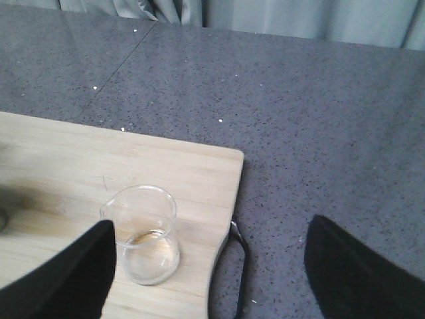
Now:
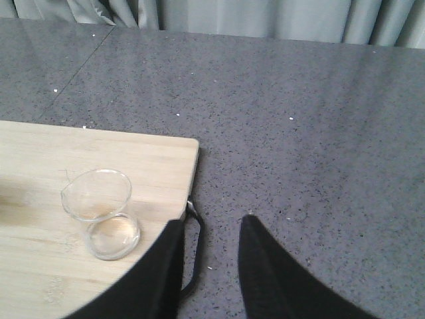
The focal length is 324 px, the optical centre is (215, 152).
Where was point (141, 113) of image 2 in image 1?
[182, 117]
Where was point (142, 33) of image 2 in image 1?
[185, 30]
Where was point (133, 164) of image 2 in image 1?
[173, 175]
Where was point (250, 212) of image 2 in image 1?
[300, 238]
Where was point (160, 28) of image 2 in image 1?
[203, 25]
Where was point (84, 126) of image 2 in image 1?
[122, 128]
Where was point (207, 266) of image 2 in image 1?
[252, 300]
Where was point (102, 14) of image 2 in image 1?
[145, 9]
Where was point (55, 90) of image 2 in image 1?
[94, 88]
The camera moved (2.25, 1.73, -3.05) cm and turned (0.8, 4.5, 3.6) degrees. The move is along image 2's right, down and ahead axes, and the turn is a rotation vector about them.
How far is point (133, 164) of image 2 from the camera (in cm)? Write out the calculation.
In image 1: (173, 175)
Lens distortion: small
With the camera's turn undone = (173, 175) rotated by (-0.8, -4.5, -3.6) degrees = (148, 183)
Shift in y = 183 - 164 = 19 px
Pixels from centre = 183 - 152 = 31 px
Depth = (focal length * move down - pixels from centre * move ahead) / shift = (324 * 1.73 - 31 * (-3.05)) / 19 = (560.52 - (-94.55)) / 19 = 655.07 / 19 = 34.5 cm
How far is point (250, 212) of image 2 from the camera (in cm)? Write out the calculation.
In image 1: (300, 238)
Lens distortion: small
With the camera's turn undone = (300, 238) rotated by (-0.8, -4.5, -3.6) degrees = (279, 237)
Shift in x = 279 - 250 = 29 px
Pixels from centre = 279 - 215 = 64 px
Depth = (focal length * move right - pixels from centre * move ahead) / shift = (324 * 2.25 - 64 * (-3.05)) / 29 = (729 - (-195.2)) / 29 = 924.2 / 29 = 31.9 cm
